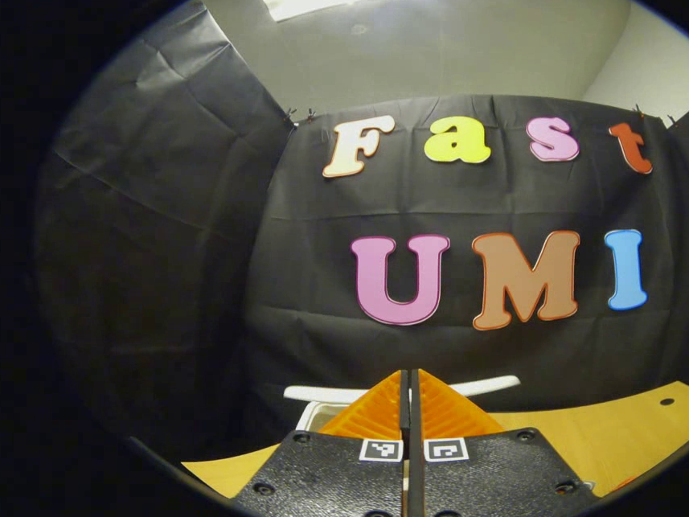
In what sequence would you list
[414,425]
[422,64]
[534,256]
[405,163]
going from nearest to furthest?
[414,425]
[534,256]
[405,163]
[422,64]

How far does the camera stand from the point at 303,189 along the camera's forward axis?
2.923 feet

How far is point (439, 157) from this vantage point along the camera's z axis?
2.300 ft

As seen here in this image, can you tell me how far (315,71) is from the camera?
1501 mm

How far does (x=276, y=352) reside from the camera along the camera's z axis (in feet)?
2.747

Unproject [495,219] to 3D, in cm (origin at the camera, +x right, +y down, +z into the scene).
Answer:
(39.7, -11.7, 58.0)

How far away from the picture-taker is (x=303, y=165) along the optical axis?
92.2cm

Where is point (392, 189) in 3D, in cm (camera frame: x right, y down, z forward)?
(14.1, -24.0, 73.9)

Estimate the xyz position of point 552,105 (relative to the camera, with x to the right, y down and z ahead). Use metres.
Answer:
(0.714, -0.658, 0.531)

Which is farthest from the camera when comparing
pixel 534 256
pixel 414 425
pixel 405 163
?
pixel 405 163

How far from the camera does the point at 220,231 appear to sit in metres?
0.729

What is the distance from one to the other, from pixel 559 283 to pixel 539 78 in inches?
83.23

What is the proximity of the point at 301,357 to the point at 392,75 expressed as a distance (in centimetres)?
227.6

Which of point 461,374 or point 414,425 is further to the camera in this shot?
point 461,374

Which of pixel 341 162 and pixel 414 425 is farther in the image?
pixel 341 162

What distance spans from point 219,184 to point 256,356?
67.8 centimetres

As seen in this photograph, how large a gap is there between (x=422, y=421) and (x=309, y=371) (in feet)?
2.638

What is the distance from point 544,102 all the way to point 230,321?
144.8 centimetres

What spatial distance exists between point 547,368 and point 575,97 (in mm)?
2497

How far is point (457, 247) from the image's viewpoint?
2.021 ft

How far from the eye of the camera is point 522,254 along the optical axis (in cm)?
53.4

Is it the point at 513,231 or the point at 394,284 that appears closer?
the point at 513,231

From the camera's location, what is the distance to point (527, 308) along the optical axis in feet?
1.712
